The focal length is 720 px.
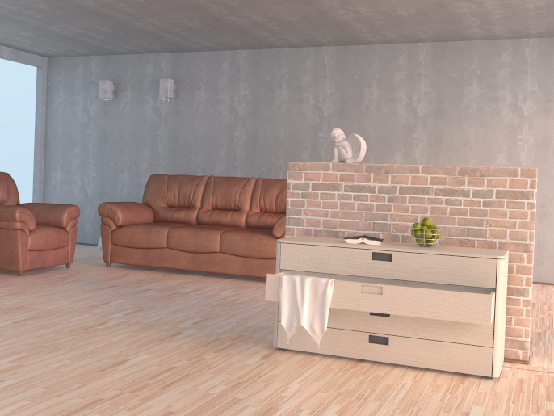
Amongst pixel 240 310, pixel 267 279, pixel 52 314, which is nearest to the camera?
pixel 267 279

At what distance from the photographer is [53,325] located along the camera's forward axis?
4.31 m

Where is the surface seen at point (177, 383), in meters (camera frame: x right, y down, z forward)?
(-0.45, 0.80, 3.25)

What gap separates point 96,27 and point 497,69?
4.17 meters

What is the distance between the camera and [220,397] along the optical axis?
10.1 ft

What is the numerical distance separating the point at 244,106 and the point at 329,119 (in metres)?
1.07

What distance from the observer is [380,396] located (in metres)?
3.22

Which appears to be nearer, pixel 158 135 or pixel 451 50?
pixel 451 50

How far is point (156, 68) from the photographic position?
29.0 feet

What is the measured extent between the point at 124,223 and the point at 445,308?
436 centimetres

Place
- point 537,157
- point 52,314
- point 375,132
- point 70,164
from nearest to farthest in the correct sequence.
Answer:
point 52,314 → point 537,157 → point 375,132 → point 70,164

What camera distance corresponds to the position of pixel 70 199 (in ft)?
30.7

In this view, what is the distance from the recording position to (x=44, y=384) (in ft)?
10.2

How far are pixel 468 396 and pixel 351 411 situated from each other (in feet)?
2.09

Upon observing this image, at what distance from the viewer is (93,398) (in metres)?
2.96

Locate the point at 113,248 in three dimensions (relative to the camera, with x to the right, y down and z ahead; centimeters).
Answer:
(-163, 40, 709)

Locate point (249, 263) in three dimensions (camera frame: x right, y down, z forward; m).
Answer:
(-0.25, 0.51, 6.57)

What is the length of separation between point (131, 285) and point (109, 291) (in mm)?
358

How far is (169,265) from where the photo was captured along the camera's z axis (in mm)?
6869

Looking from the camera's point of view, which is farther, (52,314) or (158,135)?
(158,135)

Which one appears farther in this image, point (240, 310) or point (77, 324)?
point (240, 310)

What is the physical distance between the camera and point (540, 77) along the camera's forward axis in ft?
24.0

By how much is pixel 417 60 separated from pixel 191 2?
2.72 meters
